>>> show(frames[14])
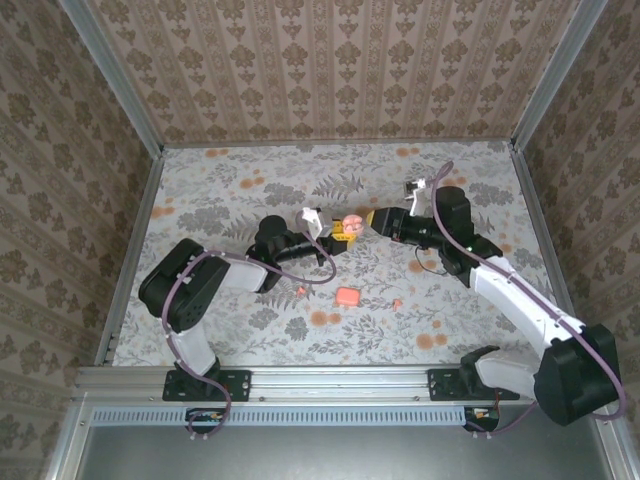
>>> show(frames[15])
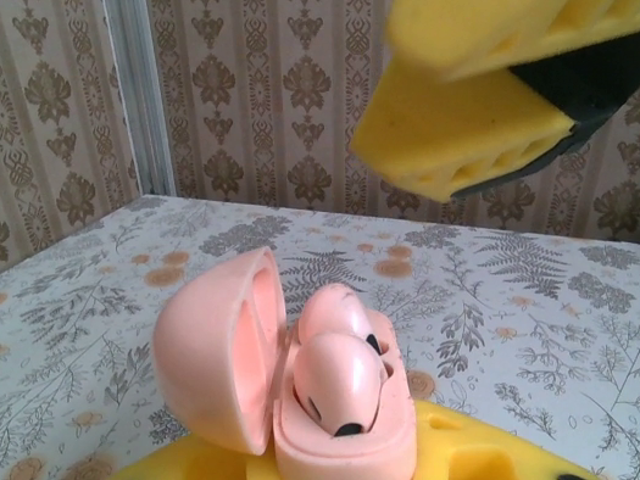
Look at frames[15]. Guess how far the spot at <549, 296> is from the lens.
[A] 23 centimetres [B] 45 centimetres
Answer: [B]
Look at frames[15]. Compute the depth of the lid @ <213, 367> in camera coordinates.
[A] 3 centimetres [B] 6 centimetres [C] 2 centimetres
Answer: [B]
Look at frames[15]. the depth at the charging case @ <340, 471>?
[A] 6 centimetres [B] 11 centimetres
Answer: [A]
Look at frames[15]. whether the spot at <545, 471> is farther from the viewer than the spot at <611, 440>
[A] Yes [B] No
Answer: [B]
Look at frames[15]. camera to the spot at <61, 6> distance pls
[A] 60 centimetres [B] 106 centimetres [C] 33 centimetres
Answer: [A]
